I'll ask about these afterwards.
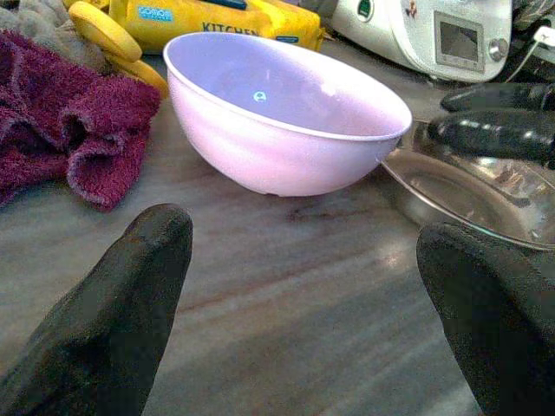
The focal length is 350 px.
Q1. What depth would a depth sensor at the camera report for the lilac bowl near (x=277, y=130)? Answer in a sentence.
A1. It's roughly 14.5 cm from the lens.

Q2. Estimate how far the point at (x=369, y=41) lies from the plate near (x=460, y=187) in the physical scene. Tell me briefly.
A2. Around 40.8 cm.

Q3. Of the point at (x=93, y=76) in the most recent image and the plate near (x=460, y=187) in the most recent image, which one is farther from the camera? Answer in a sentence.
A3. The plate near (x=460, y=187) in the most recent image is more distant.

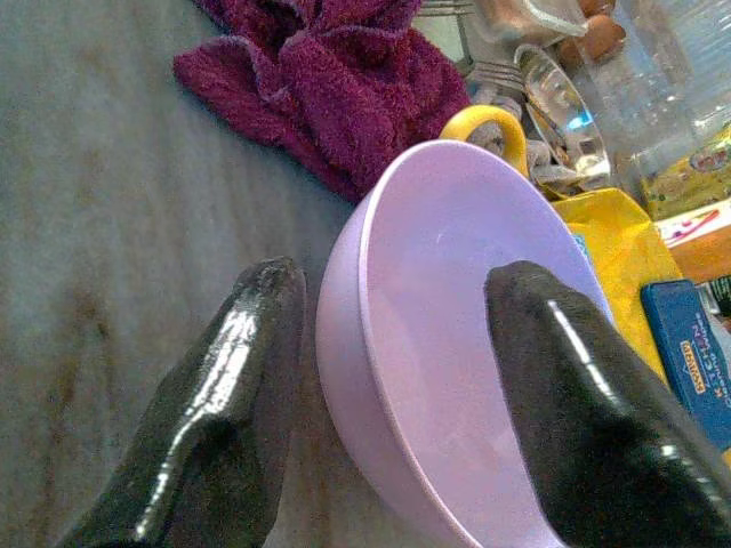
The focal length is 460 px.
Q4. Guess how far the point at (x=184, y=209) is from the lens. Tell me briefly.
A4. About 14.6 cm from the camera.

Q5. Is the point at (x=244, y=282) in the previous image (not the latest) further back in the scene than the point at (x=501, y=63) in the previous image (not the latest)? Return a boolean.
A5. False

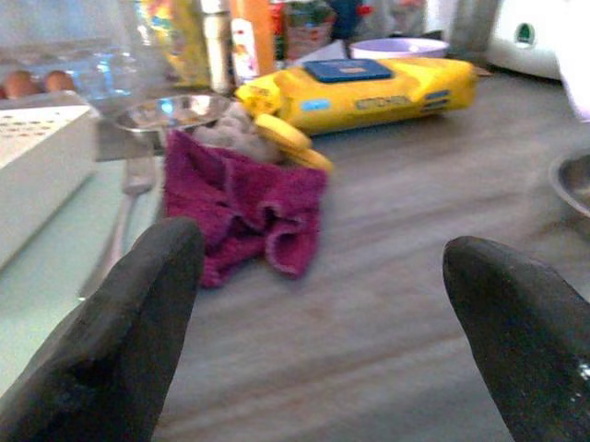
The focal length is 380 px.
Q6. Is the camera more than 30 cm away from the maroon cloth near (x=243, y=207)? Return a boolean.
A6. False

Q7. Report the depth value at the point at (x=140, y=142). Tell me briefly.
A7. 35.1 cm or so.

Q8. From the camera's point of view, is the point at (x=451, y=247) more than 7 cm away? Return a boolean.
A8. True

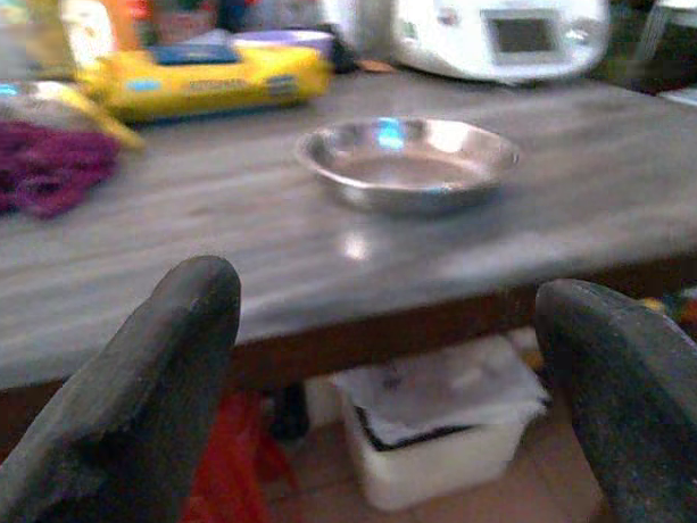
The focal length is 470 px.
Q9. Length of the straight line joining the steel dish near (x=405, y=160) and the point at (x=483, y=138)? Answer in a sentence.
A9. It comes to 6.3 cm.

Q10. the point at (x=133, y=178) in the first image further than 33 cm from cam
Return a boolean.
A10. False

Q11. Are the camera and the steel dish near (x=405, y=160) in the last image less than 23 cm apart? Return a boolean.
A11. False

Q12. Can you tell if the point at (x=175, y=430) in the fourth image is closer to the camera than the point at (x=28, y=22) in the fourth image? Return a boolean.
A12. True

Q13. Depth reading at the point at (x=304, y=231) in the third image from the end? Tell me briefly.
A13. Roughly 17.3 cm.

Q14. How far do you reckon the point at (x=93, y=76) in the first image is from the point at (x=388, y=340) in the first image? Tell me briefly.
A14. Around 20.3 cm.

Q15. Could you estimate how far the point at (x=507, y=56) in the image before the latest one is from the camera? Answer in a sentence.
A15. It's roughly 59.8 cm from the lens.

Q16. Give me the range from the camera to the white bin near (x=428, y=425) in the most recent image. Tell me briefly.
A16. 71.4 cm or so.

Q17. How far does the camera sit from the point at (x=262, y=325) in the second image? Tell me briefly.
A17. Approximately 7.1 cm.

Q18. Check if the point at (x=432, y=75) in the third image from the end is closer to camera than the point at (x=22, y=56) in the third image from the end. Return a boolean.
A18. False

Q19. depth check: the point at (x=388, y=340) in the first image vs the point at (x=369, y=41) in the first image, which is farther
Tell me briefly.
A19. the point at (x=369, y=41) in the first image

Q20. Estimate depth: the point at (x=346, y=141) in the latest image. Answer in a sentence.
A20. I'd estimate 38.3 cm.

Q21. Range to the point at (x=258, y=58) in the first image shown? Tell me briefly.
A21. 24.5 cm or so.

